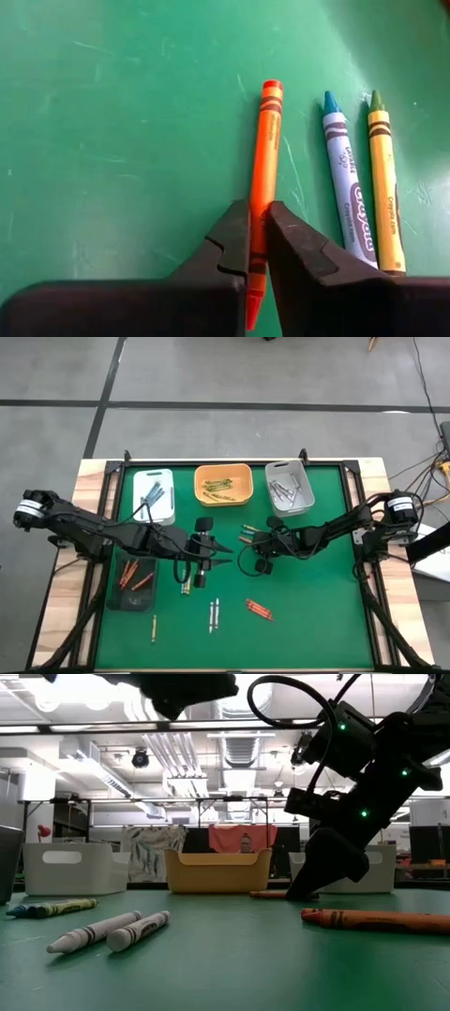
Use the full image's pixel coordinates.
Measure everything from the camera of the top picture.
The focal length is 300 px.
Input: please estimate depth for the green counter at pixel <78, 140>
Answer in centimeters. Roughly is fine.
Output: Approximately 9 cm
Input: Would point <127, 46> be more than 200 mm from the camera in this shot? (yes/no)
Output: No
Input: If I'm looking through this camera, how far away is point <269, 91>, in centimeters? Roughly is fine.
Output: Approximately 10 cm
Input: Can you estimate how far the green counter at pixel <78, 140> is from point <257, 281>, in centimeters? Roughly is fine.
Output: Approximately 7 cm
